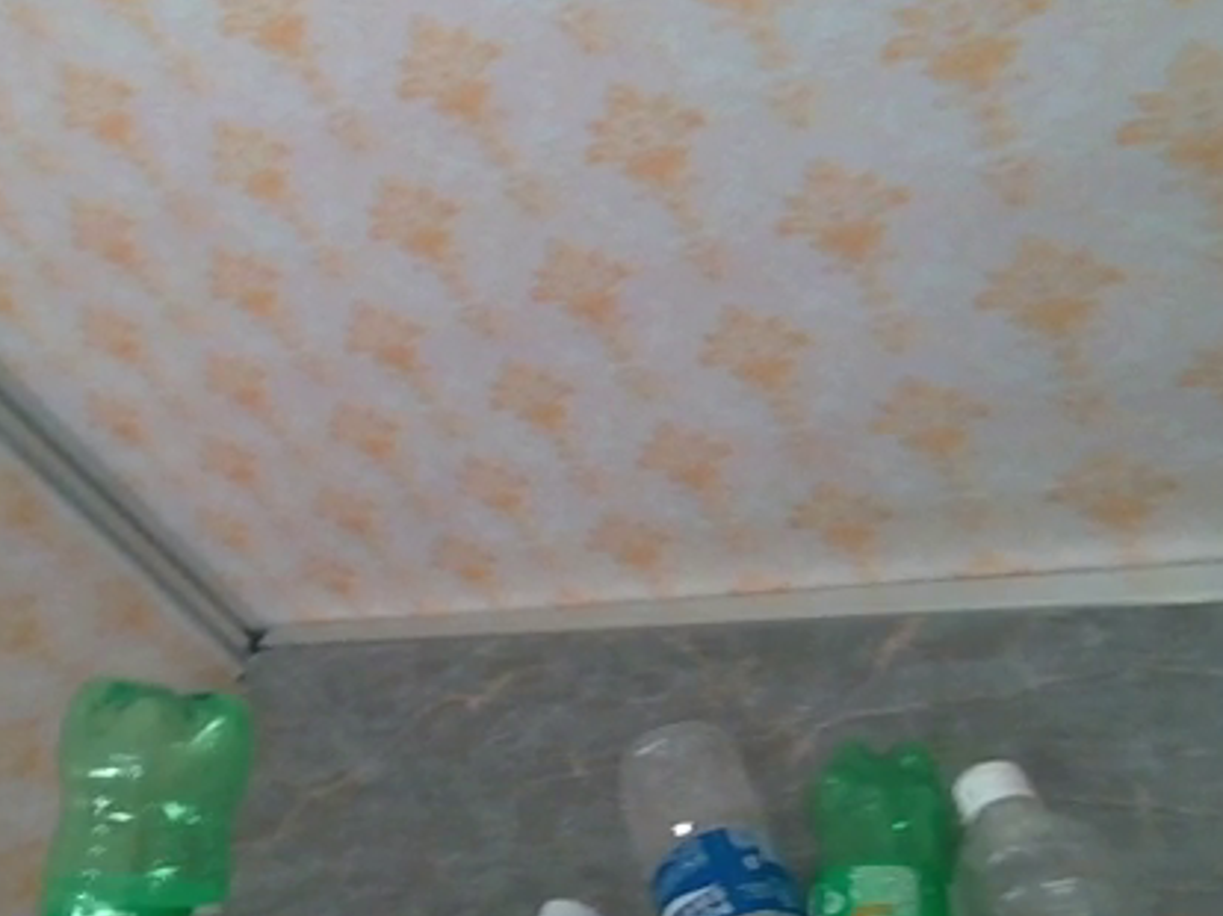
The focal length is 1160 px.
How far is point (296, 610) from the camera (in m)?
0.978
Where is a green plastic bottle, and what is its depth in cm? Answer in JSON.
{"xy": [134, 879], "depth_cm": 35.9}
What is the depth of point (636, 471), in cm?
68.7
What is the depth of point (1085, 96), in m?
0.431
